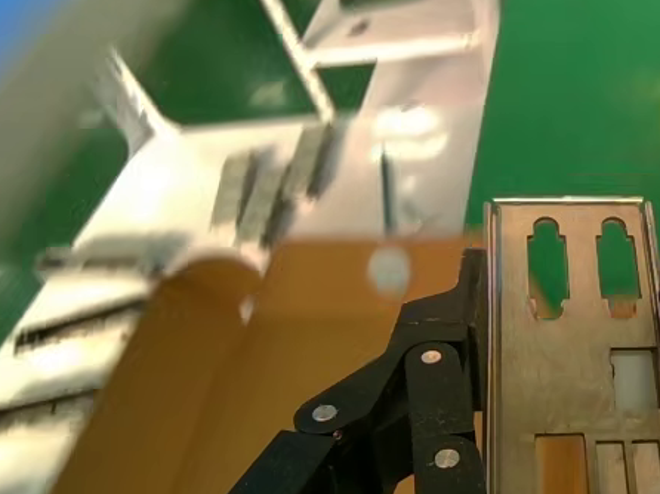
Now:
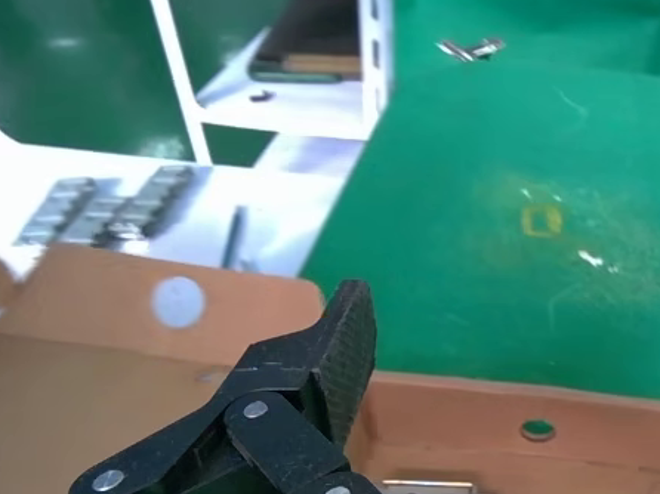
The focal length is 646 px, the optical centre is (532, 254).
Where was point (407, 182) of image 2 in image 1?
[543, 101]
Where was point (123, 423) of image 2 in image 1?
hidden
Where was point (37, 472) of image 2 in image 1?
hidden
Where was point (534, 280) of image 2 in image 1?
out of view
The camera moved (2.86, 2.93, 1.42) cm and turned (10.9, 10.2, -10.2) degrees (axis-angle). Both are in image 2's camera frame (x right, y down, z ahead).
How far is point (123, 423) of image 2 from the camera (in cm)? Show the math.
Match in image 1: hidden, so can't triangulate
Estimated depth: about 26.9 cm
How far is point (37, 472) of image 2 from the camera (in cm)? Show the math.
Match in image 1: hidden, so can't triangulate
Estimated depth: about 25.0 cm
